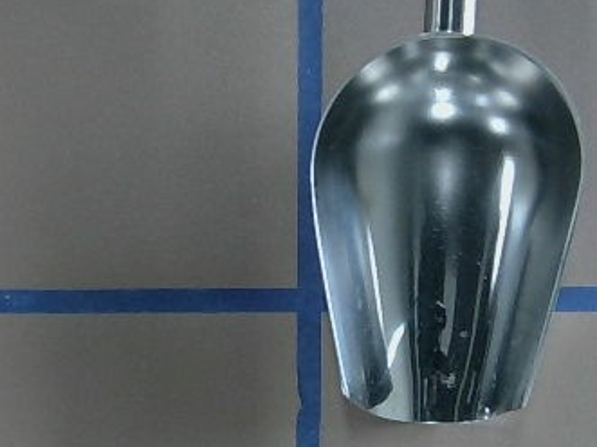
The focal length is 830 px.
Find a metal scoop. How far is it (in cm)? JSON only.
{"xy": [444, 163], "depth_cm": 30.1}
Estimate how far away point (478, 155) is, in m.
0.297
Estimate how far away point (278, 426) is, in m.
0.340
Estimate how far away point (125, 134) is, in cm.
34.9
